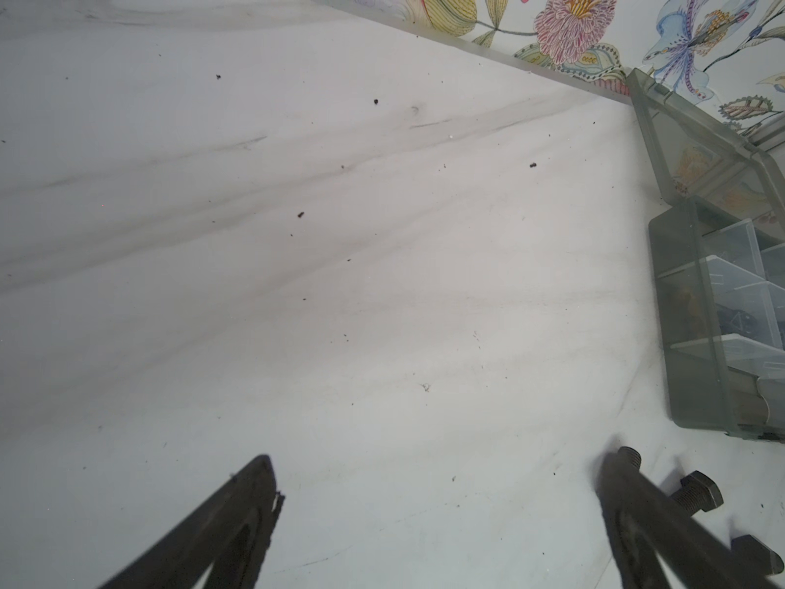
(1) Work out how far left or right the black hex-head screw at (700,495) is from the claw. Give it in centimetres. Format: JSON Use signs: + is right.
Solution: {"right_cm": 19.3}
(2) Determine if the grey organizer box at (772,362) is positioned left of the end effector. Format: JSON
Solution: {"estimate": false}
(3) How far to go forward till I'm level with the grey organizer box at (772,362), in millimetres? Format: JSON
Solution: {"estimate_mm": 174}
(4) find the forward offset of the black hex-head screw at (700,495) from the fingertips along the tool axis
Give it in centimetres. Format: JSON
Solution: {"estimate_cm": 9.0}
